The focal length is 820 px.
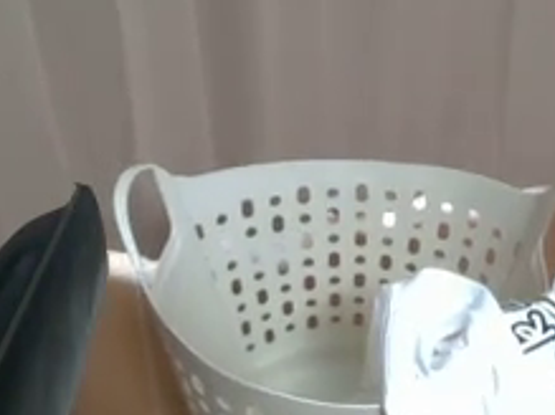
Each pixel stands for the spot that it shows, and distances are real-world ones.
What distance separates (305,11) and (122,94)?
0.271m

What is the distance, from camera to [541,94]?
1297 millimetres

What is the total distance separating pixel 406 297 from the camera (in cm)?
68.7

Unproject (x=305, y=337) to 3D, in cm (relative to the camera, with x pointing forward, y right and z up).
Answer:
(109.9, 4.0, -17.7)

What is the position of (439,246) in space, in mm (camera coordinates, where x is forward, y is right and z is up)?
(1003, 203, -49)

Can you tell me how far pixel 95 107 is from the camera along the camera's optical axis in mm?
1139

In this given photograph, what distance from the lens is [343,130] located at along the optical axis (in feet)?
4.095

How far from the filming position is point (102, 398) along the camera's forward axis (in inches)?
44.03

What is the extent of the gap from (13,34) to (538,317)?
0.734m

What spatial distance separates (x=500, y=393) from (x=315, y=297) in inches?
18.64

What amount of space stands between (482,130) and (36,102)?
0.675m

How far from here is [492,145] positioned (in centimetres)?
133.0

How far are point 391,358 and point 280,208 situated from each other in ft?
1.278

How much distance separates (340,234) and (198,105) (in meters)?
0.294

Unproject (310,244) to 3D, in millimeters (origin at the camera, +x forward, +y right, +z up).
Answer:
(1035, 44, -47)

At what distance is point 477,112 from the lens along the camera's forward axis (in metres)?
1.287

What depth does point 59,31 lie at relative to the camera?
3.505ft

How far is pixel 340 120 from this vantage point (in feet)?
4.062
